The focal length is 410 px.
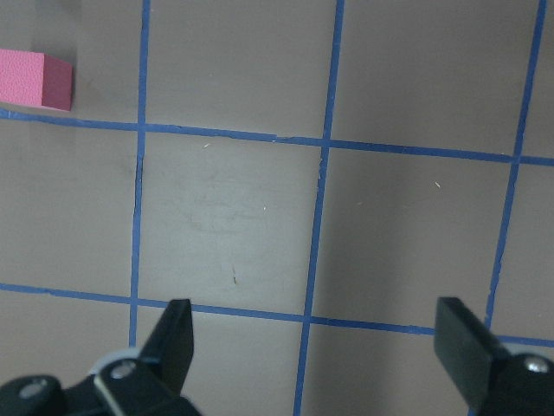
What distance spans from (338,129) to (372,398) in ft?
1.218

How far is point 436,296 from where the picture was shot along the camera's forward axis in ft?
1.764

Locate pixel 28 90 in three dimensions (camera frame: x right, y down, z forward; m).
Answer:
(-0.295, -0.134, 0.466)

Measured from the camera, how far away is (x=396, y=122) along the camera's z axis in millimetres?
508

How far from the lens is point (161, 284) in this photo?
0.554 metres

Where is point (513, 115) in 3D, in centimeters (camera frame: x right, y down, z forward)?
(28.4, -11.2, 50.0)

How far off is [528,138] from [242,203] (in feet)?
1.209

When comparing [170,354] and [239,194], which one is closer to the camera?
[170,354]

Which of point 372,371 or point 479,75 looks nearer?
point 479,75

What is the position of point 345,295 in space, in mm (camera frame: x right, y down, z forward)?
(83, 120, 544)

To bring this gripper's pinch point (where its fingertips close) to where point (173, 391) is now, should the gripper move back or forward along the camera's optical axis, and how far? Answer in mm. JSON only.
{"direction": "back", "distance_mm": 43}

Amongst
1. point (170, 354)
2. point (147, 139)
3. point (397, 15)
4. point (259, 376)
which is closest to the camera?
point (170, 354)

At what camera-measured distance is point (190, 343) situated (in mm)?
142

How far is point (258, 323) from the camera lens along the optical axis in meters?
0.555

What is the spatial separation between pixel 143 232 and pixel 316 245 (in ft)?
0.764

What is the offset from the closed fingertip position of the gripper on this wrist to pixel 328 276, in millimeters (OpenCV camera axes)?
(48, 54, 382)

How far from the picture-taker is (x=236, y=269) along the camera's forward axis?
54.6cm

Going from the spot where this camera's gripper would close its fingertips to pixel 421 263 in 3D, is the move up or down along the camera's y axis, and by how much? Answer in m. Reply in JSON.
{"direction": "down", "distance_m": 0.037}

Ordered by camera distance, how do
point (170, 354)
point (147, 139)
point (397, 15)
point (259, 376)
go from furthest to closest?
point (259, 376), point (147, 139), point (397, 15), point (170, 354)

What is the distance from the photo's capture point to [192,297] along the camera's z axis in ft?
1.820

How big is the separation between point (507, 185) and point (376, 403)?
343mm

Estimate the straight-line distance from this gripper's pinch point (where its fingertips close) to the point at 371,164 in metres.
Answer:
0.383

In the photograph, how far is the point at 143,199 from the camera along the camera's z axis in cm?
53.9

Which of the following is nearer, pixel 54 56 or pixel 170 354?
pixel 170 354

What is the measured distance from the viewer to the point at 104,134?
52.9cm

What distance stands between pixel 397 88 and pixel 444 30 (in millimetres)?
86

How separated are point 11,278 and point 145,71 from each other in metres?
0.344
